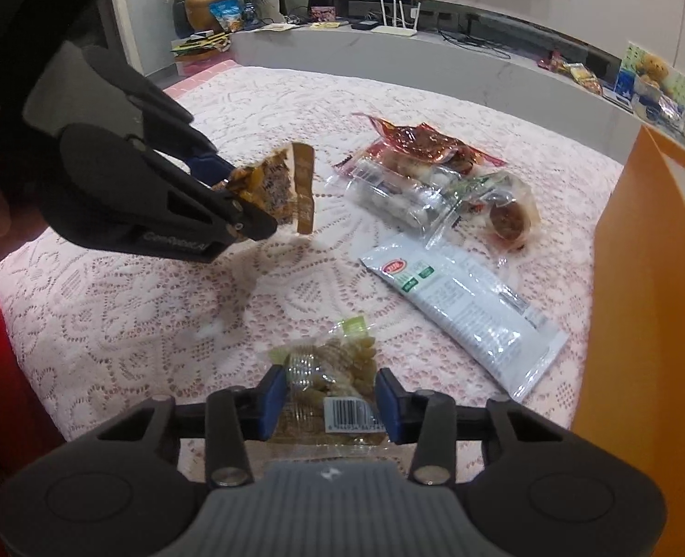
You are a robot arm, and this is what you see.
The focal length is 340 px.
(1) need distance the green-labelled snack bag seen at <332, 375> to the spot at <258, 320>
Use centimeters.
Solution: About 8.8 cm.
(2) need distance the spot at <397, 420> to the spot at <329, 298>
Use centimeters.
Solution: About 13.9 cm.
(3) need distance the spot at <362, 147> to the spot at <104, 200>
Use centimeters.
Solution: About 30.5 cm.
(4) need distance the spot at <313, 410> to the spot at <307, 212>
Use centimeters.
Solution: About 13.4 cm.
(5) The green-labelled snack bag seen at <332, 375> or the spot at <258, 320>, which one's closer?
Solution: The green-labelled snack bag seen at <332, 375>.
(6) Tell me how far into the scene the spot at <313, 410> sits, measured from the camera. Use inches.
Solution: About 5.4 in.
